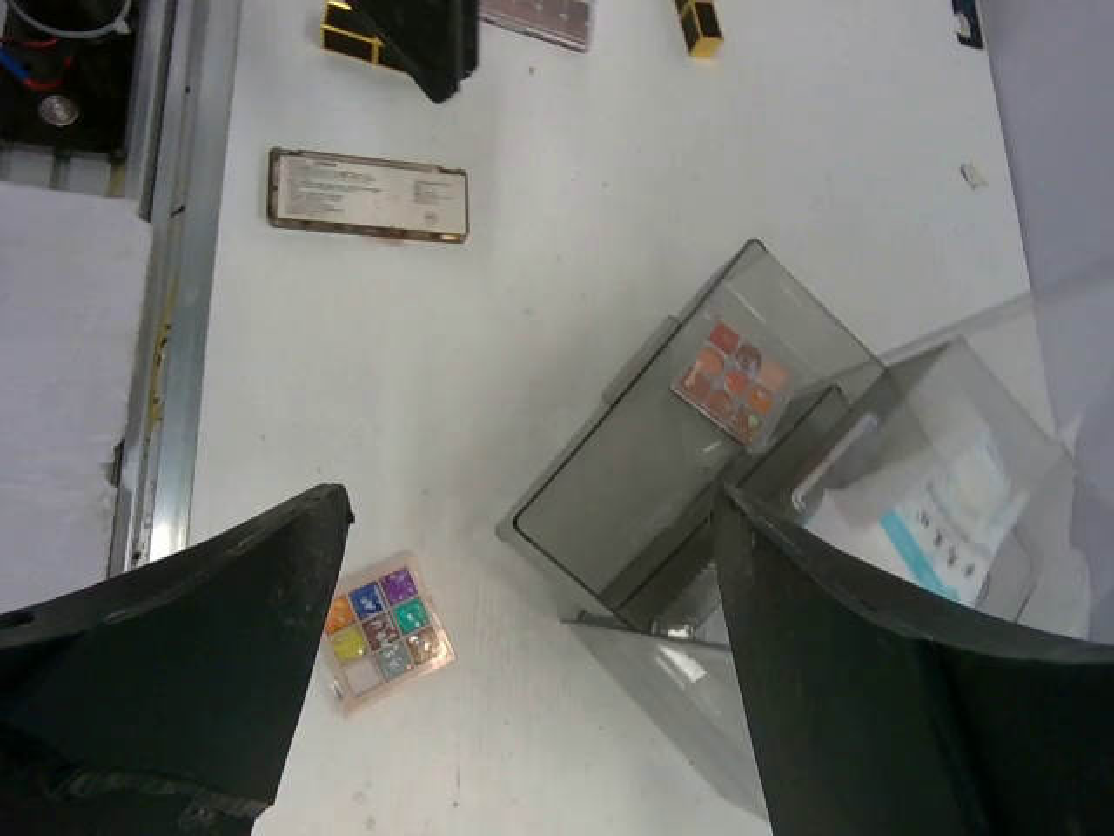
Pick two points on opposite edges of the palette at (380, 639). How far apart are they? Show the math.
Real span ≈ 6.9 cm
Edge pixels: (354, 575), (399, 683)
Span in pixels = √((399 - 354)² + (683 - 575)²) = 117 px
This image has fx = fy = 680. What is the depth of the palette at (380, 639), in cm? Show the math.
Depth = focal length × real span / span in pixels = 680 × 6.9 / 117 = 40.1 cm
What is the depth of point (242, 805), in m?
0.101
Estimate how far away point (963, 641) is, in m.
0.069
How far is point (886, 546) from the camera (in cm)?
32.8
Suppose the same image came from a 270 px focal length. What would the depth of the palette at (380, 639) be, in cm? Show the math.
Depth = focal length × real span / span in pixels = 270 × 6.9 / 117 = 15.9 cm
